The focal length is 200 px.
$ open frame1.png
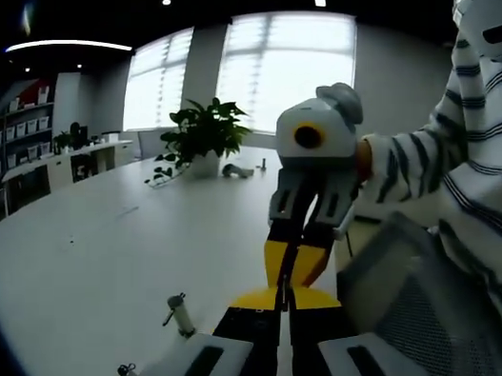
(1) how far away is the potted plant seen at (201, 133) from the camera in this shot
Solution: ~33.5 in.
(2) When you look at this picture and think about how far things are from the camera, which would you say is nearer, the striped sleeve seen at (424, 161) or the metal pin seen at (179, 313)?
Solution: The metal pin.
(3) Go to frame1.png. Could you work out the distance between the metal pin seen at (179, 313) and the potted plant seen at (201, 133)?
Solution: ~30.6 in.
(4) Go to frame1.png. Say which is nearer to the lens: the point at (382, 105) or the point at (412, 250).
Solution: The point at (412, 250).
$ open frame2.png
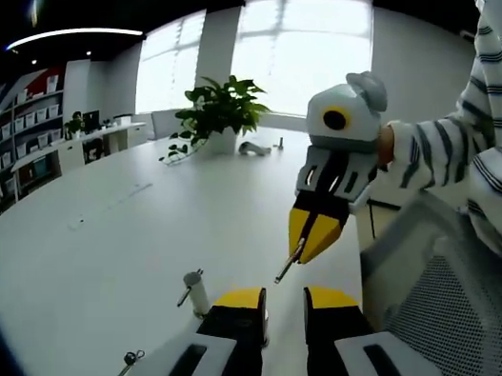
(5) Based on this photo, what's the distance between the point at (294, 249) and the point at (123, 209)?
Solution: ~17.3 in.
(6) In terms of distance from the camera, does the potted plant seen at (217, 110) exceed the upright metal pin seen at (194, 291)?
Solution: Yes.
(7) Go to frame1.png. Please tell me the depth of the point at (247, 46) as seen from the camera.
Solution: ~90.7 in.
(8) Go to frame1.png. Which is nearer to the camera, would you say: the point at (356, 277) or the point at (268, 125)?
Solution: The point at (356, 277).
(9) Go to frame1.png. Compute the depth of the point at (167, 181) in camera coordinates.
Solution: ~32.5 in.
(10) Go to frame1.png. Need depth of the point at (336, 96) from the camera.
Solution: ~6.3 in.
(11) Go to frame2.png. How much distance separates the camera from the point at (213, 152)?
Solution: ~36.0 in.
